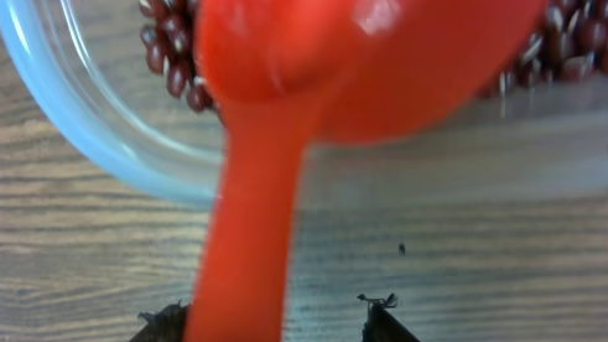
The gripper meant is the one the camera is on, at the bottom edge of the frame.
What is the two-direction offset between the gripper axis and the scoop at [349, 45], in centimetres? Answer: Shift 1.5 cm right and 6.1 cm up.
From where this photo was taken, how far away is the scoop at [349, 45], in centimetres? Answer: 9.4 cm, roughly.
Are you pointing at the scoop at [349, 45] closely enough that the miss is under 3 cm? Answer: nope
